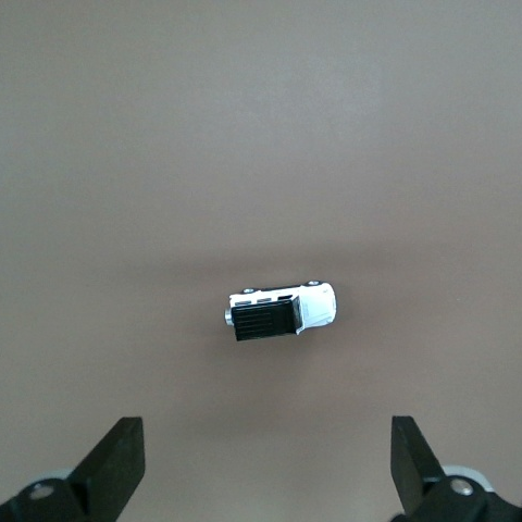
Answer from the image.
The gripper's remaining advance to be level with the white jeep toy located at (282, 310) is 31.9cm.
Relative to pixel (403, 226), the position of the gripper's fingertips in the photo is lower.
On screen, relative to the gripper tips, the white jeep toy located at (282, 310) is higher.
